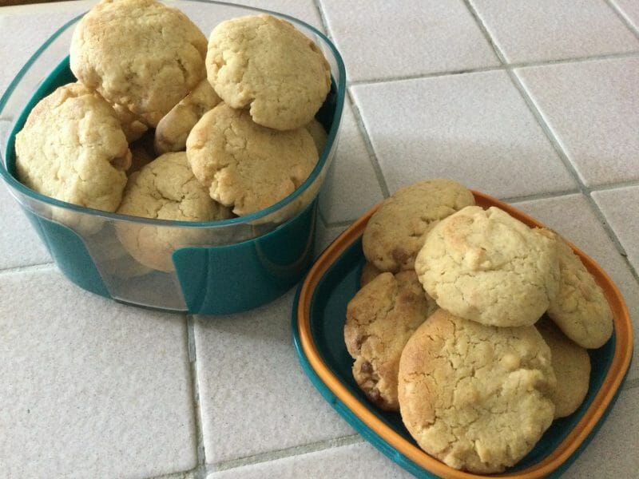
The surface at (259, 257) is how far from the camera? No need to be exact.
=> I'd say 46 centimetres.
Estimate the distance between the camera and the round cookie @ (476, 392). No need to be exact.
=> That's 41 centimetres.
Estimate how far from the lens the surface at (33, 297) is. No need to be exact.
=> About 50 centimetres from the camera.
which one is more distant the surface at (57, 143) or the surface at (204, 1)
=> It's the surface at (204, 1).
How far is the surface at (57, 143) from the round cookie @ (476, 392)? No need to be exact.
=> 22 centimetres or so.
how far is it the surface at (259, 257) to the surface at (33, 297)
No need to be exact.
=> About 13 centimetres apart.
